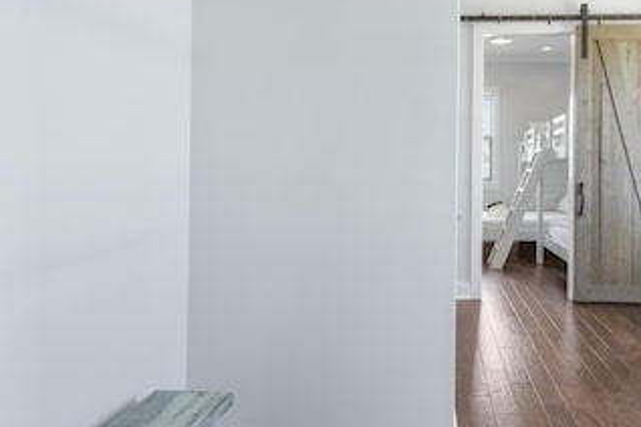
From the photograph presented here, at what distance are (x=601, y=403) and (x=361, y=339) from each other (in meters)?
1.31

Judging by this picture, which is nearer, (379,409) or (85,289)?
(85,289)

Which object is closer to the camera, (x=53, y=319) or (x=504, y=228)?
(x=53, y=319)

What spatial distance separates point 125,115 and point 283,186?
0.54 metres

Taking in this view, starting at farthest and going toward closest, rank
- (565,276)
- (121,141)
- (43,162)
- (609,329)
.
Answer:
(565,276) → (609,329) → (121,141) → (43,162)

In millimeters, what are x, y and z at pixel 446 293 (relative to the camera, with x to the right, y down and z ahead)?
(447, 274, 1802)

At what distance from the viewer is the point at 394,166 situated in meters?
1.79

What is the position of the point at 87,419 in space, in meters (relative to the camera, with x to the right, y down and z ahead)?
(-0.56, 0.51, 1.50)

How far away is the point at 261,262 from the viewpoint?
1907mm

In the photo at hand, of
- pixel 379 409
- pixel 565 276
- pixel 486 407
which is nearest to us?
pixel 379 409

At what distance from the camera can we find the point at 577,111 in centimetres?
394

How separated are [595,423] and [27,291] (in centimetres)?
210

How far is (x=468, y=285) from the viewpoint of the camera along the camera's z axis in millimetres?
4381

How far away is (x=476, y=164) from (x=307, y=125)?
2.75 m

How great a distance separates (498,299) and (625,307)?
1024mm

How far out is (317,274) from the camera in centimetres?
187

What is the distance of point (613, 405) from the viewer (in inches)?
89.7

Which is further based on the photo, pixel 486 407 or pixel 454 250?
pixel 486 407

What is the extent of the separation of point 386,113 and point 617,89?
3.04 m

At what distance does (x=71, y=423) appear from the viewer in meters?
1.44

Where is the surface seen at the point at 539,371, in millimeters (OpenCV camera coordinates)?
(1189, 852, 2735)

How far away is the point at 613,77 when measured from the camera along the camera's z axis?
3.83m

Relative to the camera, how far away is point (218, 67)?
189 cm
